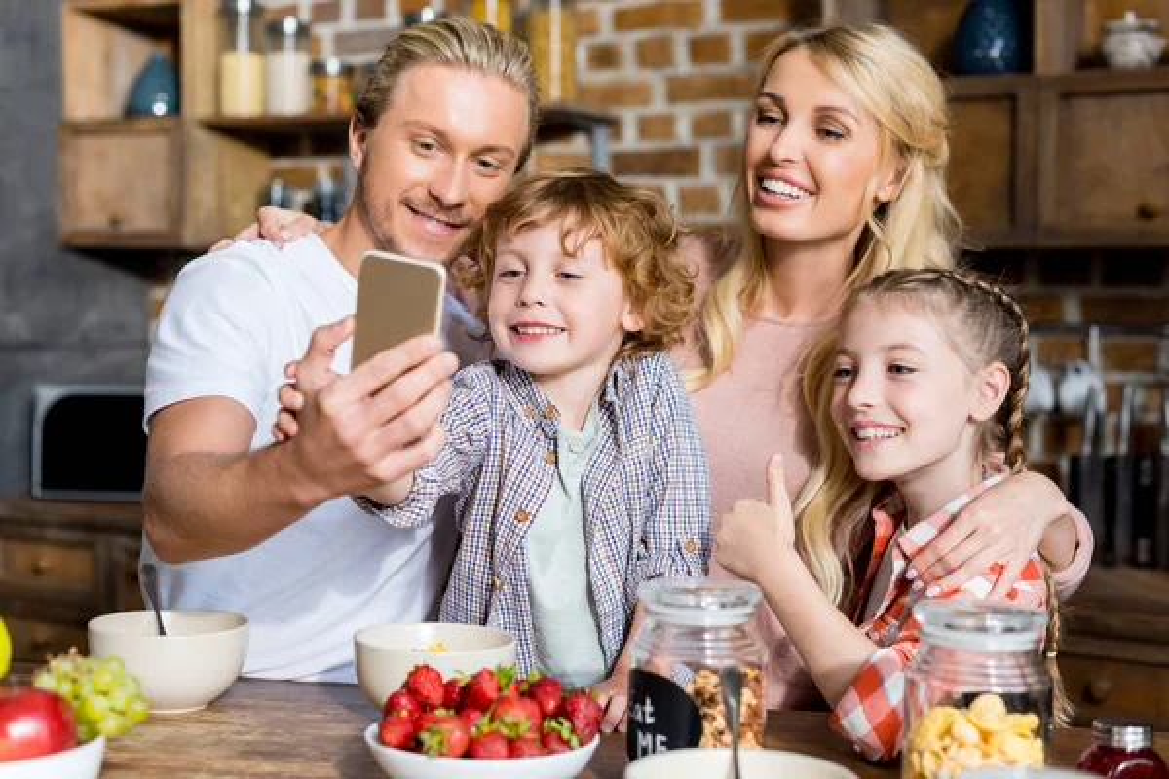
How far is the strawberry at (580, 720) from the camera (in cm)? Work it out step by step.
Edge pixels: (570, 692), (595, 737)
True span ≈ 4.5 cm
Apparent span = √((595 - 570)² + (737 - 692)²) = 51 px
Focal length ≈ 1470 px
Depth = focal length × true span / apparent span = 1470 × 4.5 / 51 = 129.7 cm
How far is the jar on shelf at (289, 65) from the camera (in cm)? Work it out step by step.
Edge pixels: (289, 14), (290, 116)
True span ≈ 25.2 cm
Apparent span = √((290 - 289)² + (116 - 14)²) = 102 px
Depth = focal length × true span / apparent span = 1470 × 25.2 / 102 = 363.2 cm
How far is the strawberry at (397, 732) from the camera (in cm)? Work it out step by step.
Edge pixels: (378, 732), (415, 732)
True span ≈ 3.2 cm
Apparent span = 415 - 378 = 37 px
Depth = focal length × true span / apparent span = 1470 × 3.2 / 37 = 127.1 cm
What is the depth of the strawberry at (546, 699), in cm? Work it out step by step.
Edge pixels: (534, 681), (558, 712)
True span ≈ 3.4 cm
Apparent span = √((558 - 534)² + (712 - 681)²) = 39 px
Depth = focal length × true span / apparent span = 1470 × 3.4 / 39 = 128.2 cm
